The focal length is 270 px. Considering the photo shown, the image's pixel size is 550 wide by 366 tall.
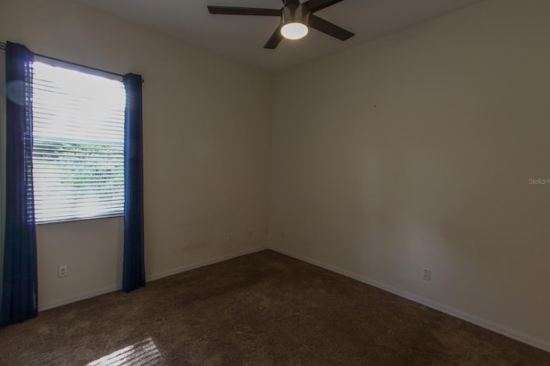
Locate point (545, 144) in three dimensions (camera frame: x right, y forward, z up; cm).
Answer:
(214, 217, 31)

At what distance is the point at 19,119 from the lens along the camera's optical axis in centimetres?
225

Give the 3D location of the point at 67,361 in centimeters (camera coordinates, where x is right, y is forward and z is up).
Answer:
(-144, 192, -125)

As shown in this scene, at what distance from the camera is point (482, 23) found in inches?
96.1

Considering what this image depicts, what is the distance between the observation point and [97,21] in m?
2.70

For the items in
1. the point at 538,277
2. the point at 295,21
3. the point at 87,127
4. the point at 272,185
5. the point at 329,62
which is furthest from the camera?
the point at 272,185

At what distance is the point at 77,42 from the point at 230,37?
5.05ft

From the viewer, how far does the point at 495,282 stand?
7.94 ft

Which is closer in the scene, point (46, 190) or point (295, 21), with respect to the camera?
point (295, 21)

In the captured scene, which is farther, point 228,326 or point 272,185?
point 272,185

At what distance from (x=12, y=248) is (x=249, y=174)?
2754 mm

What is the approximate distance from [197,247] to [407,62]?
3350 mm

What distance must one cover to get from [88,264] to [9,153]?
1.23 meters

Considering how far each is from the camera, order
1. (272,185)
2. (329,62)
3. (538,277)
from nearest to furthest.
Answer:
(538,277) < (329,62) < (272,185)

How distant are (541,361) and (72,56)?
4645 millimetres

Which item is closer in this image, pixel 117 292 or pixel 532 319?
pixel 532 319

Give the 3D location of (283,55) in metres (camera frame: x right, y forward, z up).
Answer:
(0.11, 3.68, 1.71)

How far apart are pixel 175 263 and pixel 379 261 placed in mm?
2493

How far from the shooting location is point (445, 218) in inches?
106

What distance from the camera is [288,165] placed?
4237mm

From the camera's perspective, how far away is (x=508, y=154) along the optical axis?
2.33 metres

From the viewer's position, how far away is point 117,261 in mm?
2969

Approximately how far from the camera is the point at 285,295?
2.95 meters
